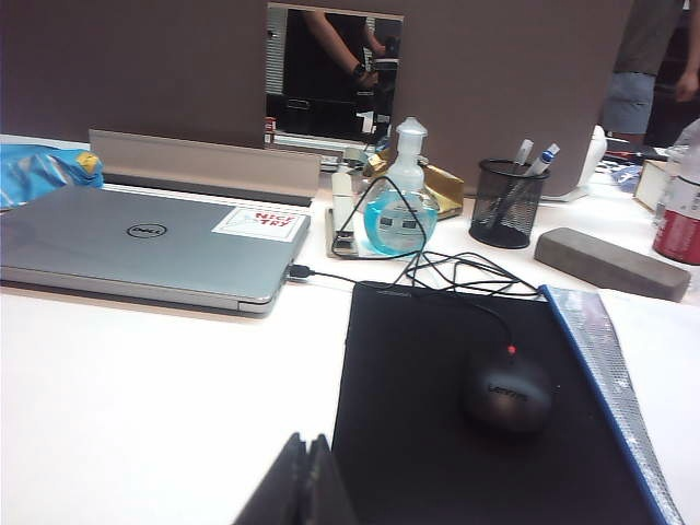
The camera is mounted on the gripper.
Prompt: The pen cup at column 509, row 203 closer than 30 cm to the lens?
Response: No

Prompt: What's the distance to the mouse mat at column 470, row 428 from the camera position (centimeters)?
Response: 34.5

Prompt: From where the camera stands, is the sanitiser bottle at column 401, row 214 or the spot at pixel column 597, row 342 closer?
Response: spot at pixel column 597, row 342

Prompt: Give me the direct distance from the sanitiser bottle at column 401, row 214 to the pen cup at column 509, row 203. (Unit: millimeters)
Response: 169

